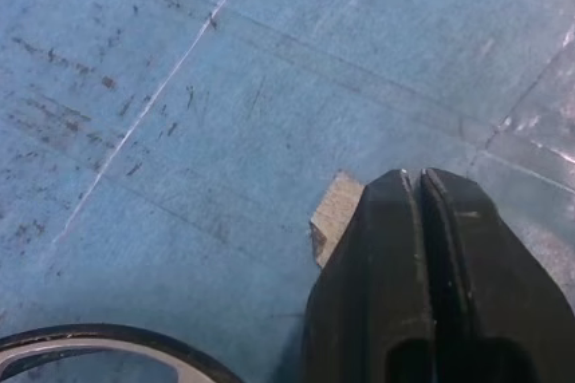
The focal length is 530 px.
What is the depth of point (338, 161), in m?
0.110
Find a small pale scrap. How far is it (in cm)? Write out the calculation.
Pixel: (330, 218)
Edge pixels: (313, 251), (352, 179)
Span in the image = √((352 − 313)² + (251 − 179)²) = 82 px
Actual span ≈ 1.6 cm
Distance from the camera = focal length × actual span ÷ span in the image = 530 × 1.6 ÷ 82 = 10.3 cm
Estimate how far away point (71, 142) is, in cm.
11.5
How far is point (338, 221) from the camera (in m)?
0.106
